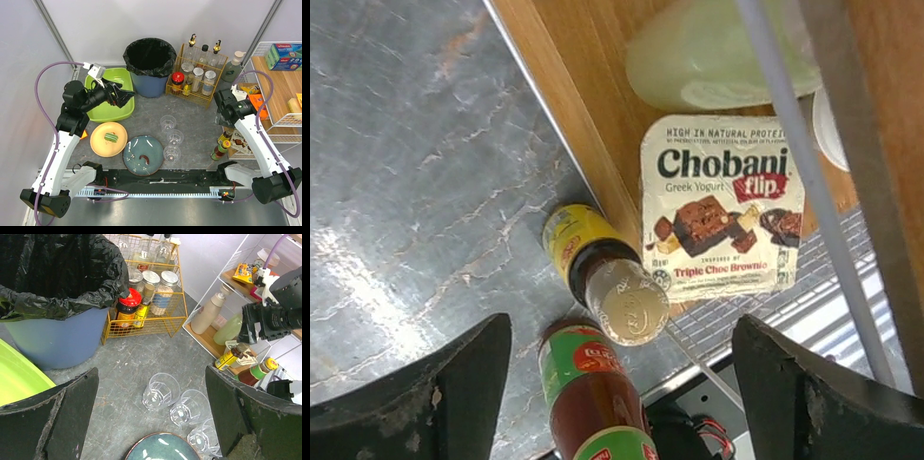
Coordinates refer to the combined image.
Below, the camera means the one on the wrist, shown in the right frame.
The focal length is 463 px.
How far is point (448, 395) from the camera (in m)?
0.096
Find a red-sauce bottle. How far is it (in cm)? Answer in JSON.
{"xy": [607, 446], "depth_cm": 21.1}
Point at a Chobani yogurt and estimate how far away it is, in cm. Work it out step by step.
Pixel: (721, 204)
Endpoints: (722, 116), (722, 296)
Apparent size = 296 - 116 = 180 px
Real size ≈ 10.9 cm
Distance from the camera = focal length * real size / apparent size = 463 * 10.9 / 180 = 28.0 cm
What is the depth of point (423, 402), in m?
0.085
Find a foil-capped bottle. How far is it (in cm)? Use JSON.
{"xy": [612, 290], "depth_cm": 17.5}
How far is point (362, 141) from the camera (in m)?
0.267
